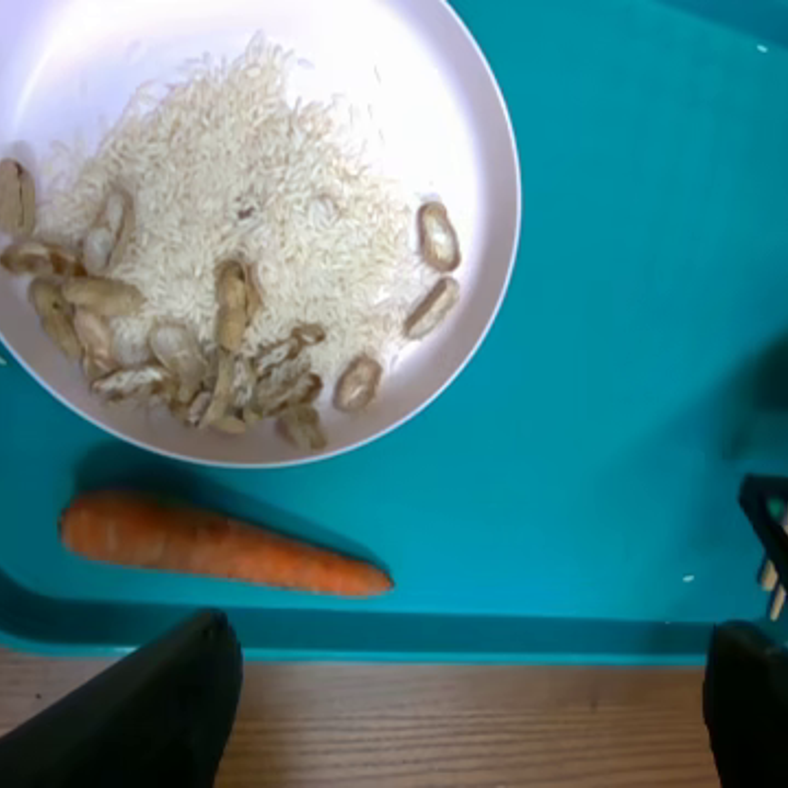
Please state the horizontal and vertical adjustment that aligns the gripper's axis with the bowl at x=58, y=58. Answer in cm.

Left by 13.1 cm, then up by 7.0 cm.

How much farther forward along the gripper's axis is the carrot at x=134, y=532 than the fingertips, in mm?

Approx. 131 mm.

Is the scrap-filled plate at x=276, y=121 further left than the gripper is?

Yes.

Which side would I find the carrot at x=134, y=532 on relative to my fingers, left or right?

Left.

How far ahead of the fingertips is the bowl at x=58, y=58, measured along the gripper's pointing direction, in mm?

Approx. 176 mm.

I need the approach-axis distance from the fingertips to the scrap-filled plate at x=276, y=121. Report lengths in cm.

Approx. 19.0 cm.

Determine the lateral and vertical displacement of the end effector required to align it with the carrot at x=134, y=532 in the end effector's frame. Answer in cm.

Left by 11.9 cm, then down by 8.0 cm.

